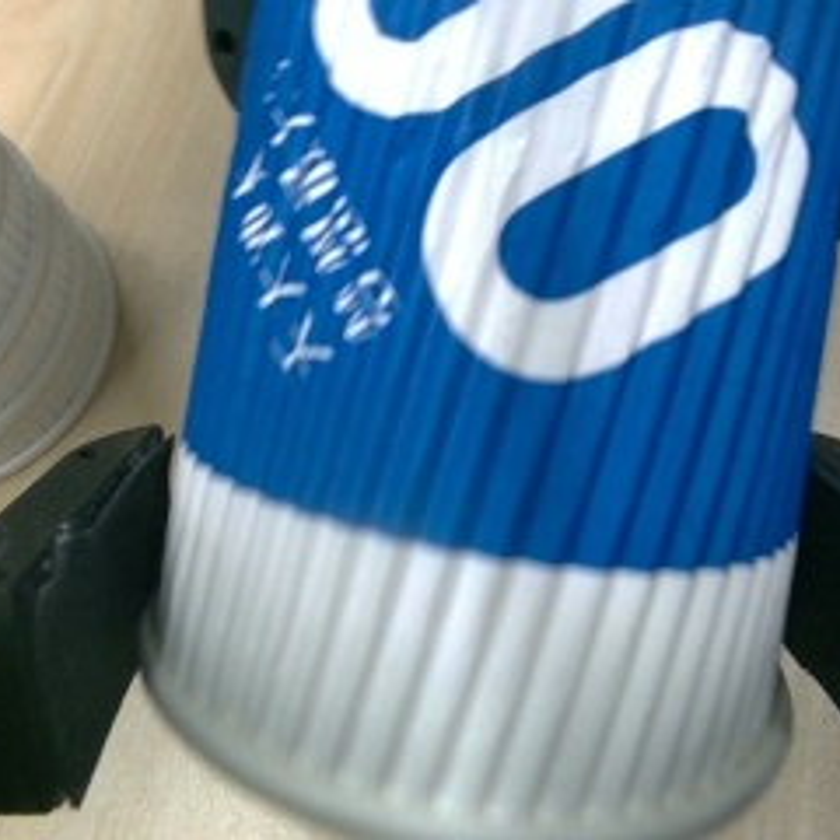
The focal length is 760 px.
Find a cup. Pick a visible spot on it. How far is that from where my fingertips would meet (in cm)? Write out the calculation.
Where the fingertips would meet: pixel (450, 470), depth ≈ 11.4 cm
Cup: pixel (519, 351), depth ≈ 5.6 cm
Ahead = object depth − fingertip depth = 5.6 − 11.4 = -5.8 cm
Right of the fingertips ≈ 0.0 cm
Down from the fingertips ≈ -1.3 cm
Total distance = √(ahead² + right² + down²) = √((-5.8)² + 0.0² + (-1.3)²) = 5.9 cm
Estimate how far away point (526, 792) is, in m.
0.053
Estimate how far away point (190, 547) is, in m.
0.069
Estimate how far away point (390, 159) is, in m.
0.058
